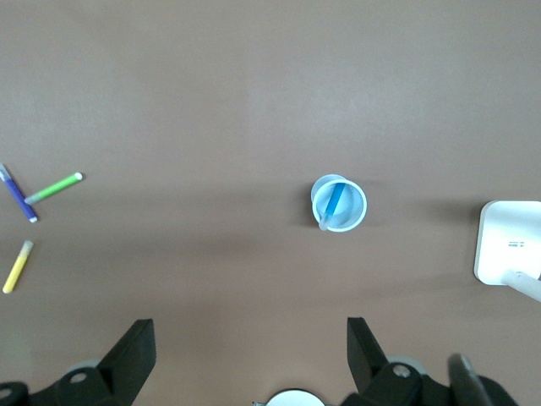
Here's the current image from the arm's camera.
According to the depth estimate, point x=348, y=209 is 61.7cm from the camera.
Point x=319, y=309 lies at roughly 68.8cm from the camera.
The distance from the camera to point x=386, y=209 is 64.1cm.
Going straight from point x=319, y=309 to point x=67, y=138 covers 62.0cm.
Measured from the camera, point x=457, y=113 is 59.9cm away.
